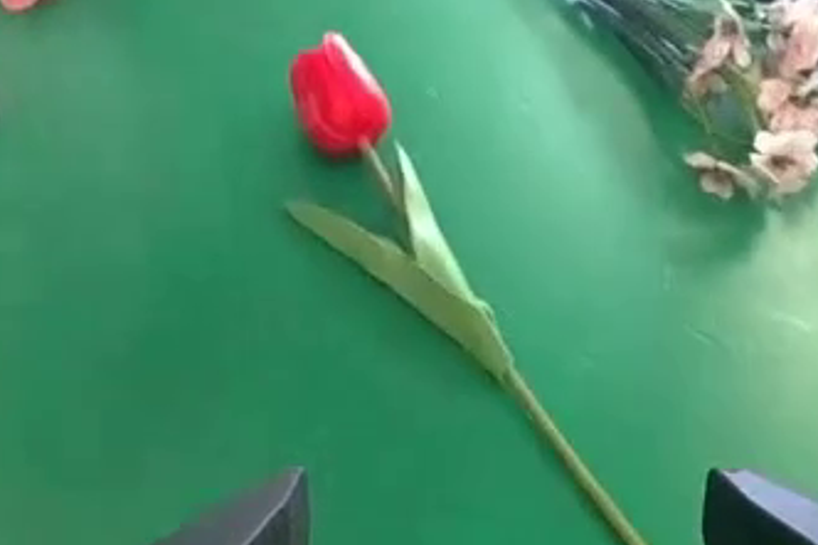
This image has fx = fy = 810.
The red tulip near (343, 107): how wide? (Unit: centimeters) 3.2 cm.
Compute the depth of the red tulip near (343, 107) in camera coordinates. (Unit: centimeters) 30.3 cm.
